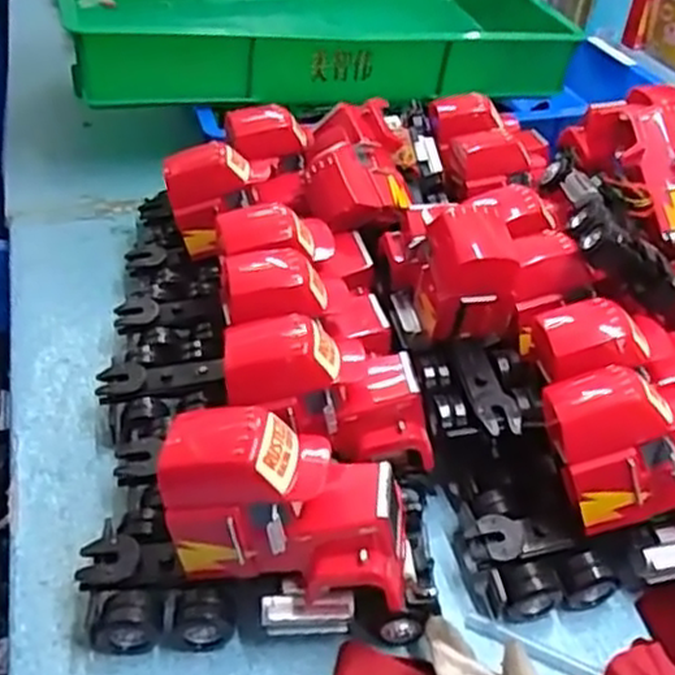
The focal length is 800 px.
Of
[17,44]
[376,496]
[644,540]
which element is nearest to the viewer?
[376,496]

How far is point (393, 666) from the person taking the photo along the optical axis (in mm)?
448

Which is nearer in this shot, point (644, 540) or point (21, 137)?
point (644, 540)

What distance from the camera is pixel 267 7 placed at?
1.03 metres

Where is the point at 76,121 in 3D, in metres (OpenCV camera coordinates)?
(-0.305, -0.252, 0.920)

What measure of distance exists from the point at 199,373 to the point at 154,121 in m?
0.42

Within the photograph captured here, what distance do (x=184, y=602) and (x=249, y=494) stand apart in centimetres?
8.0

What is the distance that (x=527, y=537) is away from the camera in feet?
1.58

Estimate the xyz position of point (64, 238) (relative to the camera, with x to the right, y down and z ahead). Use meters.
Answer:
(-0.249, -0.091, 0.729)

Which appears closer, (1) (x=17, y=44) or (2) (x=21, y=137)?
(2) (x=21, y=137)

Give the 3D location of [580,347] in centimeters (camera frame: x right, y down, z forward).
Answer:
(15.3, 0.6, 49.8)

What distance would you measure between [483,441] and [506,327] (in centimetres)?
8.0

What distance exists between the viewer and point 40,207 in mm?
757

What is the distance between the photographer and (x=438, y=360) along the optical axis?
55.1 centimetres

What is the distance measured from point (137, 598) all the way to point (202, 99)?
0.50m

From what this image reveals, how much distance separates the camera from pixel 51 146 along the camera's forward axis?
0.87 m

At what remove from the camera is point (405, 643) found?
458 mm

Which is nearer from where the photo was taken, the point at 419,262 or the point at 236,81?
the point at 419,262

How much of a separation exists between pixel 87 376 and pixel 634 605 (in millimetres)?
402

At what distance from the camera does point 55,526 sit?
0.50m

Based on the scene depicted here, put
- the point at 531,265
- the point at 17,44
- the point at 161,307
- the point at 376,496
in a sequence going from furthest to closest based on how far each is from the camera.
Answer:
the point at 17,44 > the point at 161,307 > the point at 531,265 > the point at 376,496

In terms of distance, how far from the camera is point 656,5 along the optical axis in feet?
3.75
